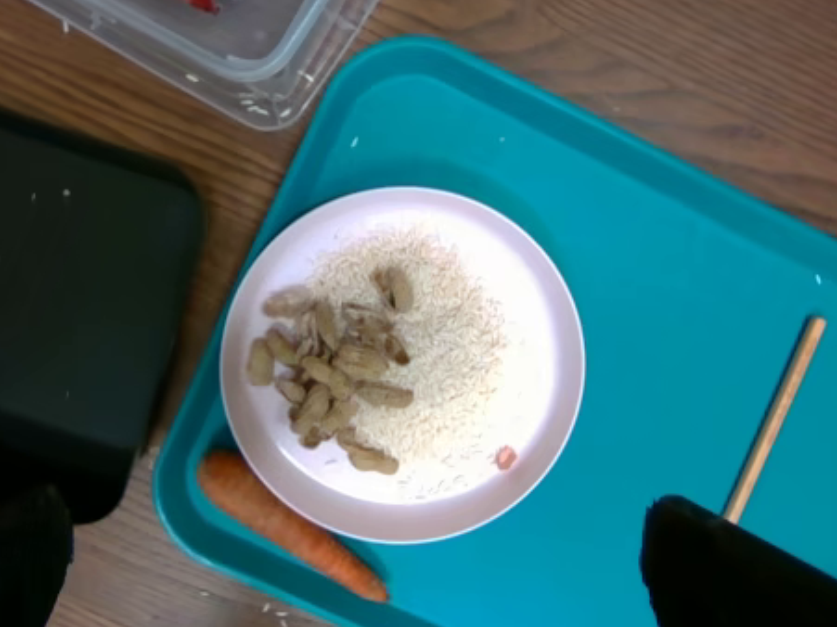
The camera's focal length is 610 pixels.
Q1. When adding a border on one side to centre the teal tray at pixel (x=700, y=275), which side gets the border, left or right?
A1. right

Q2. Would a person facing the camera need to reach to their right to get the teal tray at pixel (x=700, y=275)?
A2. no

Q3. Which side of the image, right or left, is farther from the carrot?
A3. right

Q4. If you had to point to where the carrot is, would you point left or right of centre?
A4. left

